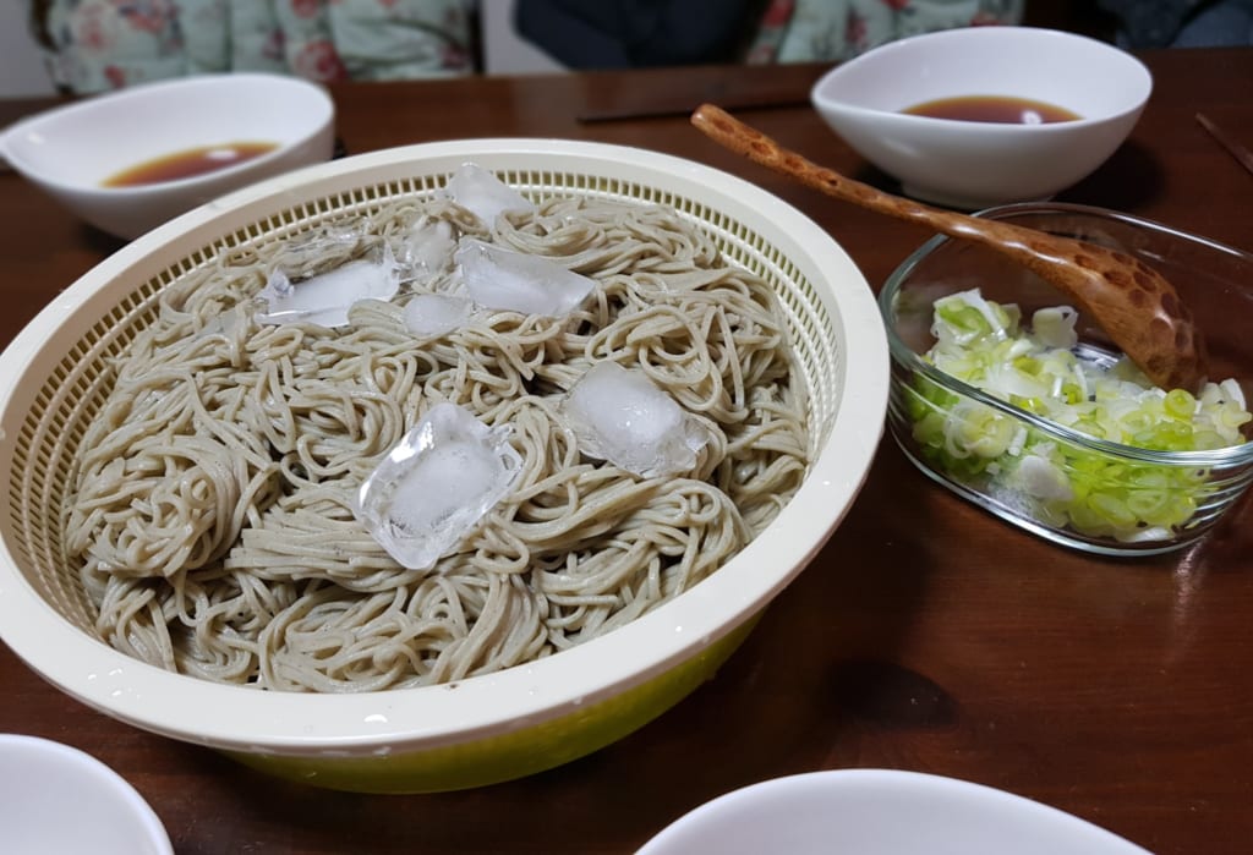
gripper aperture needed for the ice cube @ [436, 484]?
Approximately 0.032 m

Let me know the length of the wooden spoon.
Approximately 0.180 m

Could you tell me how long the ice cube @ [436, 484] is in the real world?
Approximately 0.048 m

Please give distance of the wooden spoon @ [1038, 251] from the ice cube @ [436, 484].
Approximately 0.208 m

